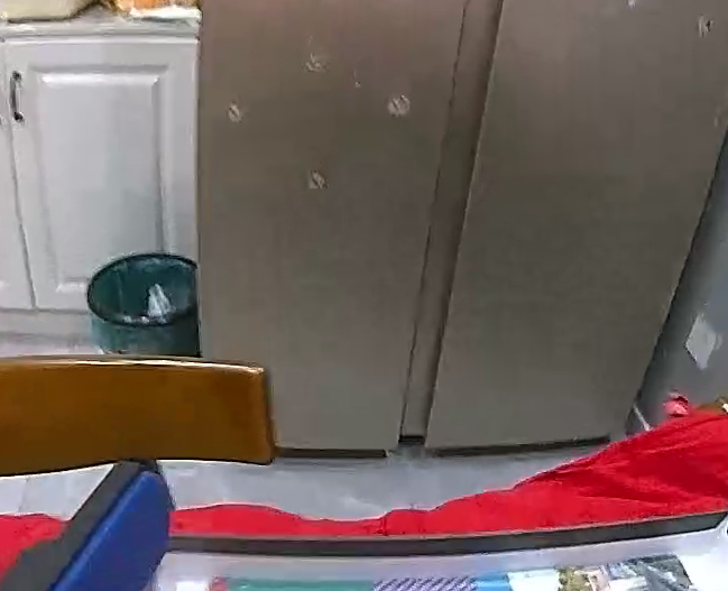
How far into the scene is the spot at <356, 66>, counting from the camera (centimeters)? 98.2 centimeters.
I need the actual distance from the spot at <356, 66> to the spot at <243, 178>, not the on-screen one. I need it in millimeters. 249 millimeters.
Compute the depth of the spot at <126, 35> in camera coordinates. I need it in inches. 51.2 inches.
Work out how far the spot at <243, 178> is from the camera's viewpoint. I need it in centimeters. 106.8 centimeters.
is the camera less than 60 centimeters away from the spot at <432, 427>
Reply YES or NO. NO.
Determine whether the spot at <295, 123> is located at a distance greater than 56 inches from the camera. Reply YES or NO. NO.
